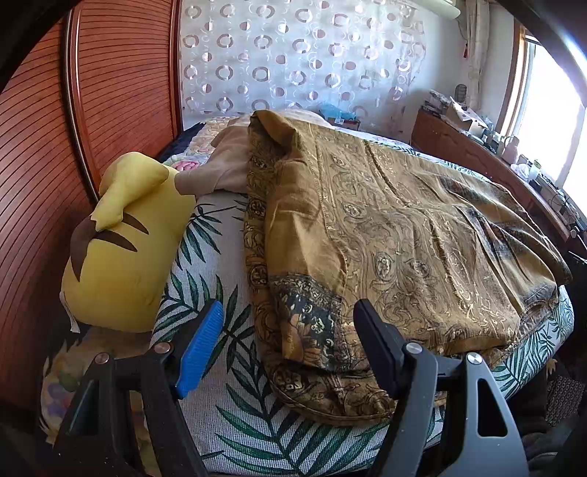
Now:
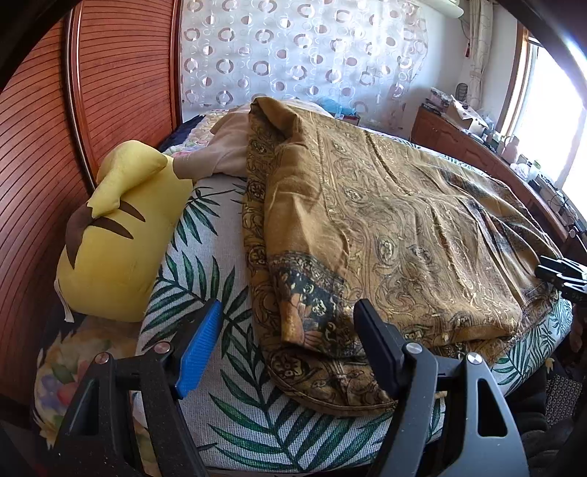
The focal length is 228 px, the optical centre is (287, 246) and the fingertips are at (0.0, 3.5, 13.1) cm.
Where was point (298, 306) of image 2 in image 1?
[298, 325]
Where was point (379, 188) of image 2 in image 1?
[377, 201]
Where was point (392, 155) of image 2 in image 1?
[391, 165]
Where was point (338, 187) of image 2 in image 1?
[337, 203]
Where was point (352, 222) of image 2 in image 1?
[350, 240]
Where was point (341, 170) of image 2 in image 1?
[340, 185]
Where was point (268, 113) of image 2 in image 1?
[267, 127]
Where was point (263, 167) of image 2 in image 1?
[263, 184]
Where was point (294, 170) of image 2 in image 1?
[293, 188]
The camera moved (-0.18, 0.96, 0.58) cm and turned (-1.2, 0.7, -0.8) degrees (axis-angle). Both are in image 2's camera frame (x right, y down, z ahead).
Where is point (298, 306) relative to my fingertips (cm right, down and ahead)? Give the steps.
In image 1: (298, 325)
Lens distortion: too large to triangulate
Depth by eye ≈ 10.6 cm
Right of the camera = (x − centre x) × depth / focal length = (298 − 287) × 10.6 / 228 = 0.5 cm
Down from the camera = (y − centre y) × depth / focal length = (306 − 246) × 10.6 / 228 = 2.8 cm
Offset = (right, down, depth) − fingertips = (0.5, 2.8, 10.6) − (0.0, 3.5, 13.1) = (0.5, -0.7, -2.5) cm
Between the fingers? maybe
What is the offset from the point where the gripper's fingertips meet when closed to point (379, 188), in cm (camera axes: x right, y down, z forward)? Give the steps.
In image 1: (377, 201)
Lens distortion: too large to triangulate
Depth by eye ≈ 18.2 cm
Right of the camera ≈ 7.9 cm
Down from the camera ≈ -5.0 cm
Offset = (right, down, depth) − fingertips = (7.9, -5.0, 18.2) − (0.0, 3.5, 13.1) = (7.9, -8.5, 5.1) cm
Between the fingers? no
